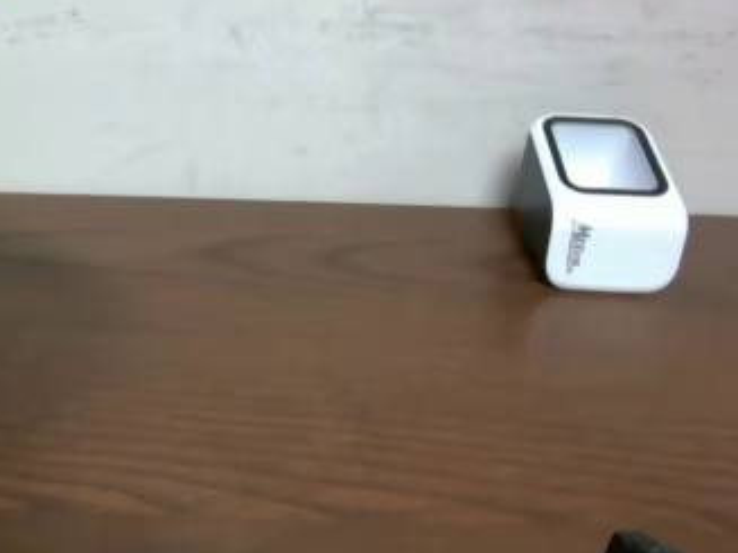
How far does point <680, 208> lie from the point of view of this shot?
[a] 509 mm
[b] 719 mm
a
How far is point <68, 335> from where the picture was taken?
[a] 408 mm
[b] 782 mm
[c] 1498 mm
a
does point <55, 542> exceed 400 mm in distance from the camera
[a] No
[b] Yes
a
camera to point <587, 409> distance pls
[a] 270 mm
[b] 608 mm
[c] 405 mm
c
